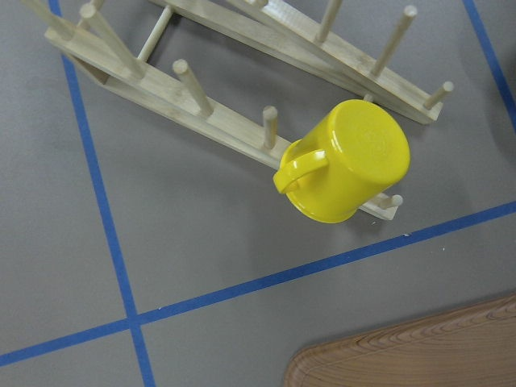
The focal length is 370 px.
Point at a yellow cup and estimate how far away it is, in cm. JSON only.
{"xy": [353, 155], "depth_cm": 24.2}
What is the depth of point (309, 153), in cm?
25.0
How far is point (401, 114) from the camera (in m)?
0.36
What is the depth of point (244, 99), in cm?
36.6
